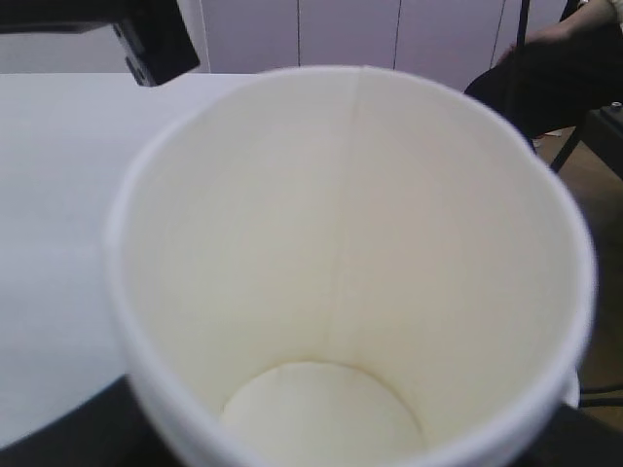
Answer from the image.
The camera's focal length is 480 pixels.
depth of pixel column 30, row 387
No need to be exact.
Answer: It's about 0.20 metres away.
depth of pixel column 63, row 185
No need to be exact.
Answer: It's about 0.32 metres away.
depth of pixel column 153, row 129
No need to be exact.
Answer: It's about 0.39 metres away.
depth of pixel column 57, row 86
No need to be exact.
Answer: It's about 0.47 metres away.
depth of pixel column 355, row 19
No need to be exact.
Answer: It's about 1.40 metres away.
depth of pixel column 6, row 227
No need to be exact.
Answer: It's about 0.28 metres away.
